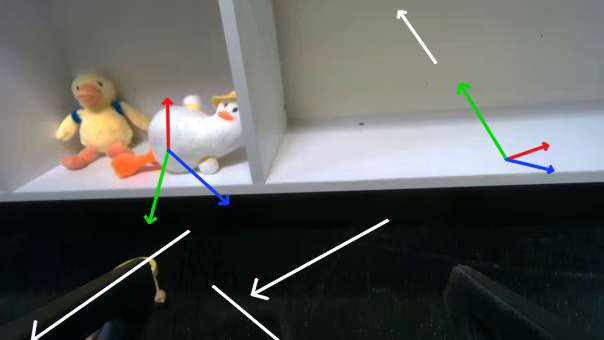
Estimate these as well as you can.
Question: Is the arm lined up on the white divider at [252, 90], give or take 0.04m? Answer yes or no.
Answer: no

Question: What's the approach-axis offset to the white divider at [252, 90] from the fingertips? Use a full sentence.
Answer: Moving straight along its axis, the tool tip reaches the level of the white divider at [252, 90] after 0.232m.

